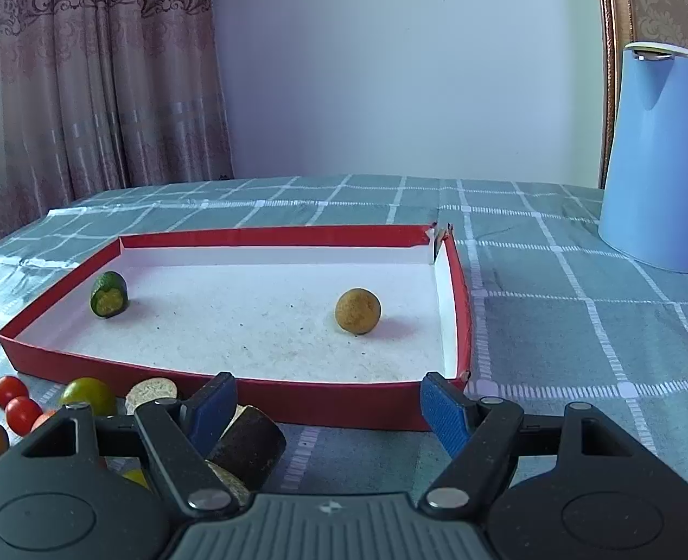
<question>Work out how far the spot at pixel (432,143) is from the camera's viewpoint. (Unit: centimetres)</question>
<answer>107.8 centimetres</answer>
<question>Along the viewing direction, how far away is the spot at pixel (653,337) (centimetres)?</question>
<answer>22.9 centimetres</answer>
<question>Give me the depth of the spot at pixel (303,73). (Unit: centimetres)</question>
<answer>114.8 centimetres</answer>
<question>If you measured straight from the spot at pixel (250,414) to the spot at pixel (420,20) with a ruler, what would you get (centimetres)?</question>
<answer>110.9 centimetres</answer>
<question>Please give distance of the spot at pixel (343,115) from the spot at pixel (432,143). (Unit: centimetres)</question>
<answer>28.5 centimetres</answer>
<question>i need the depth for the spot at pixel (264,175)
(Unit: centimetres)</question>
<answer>137.2 centimetres</answer>
